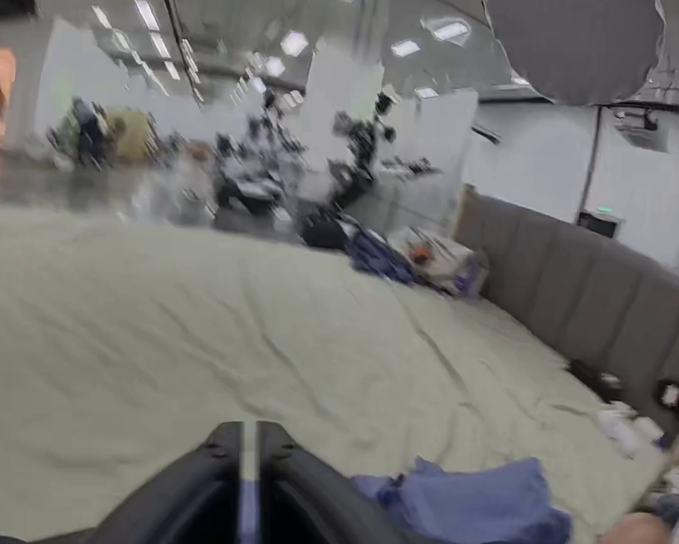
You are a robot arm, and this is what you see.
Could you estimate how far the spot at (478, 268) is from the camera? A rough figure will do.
I'd estimate 121cm.
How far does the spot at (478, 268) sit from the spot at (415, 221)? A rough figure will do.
Estimated: 237cm.
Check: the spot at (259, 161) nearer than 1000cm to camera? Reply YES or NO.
YES
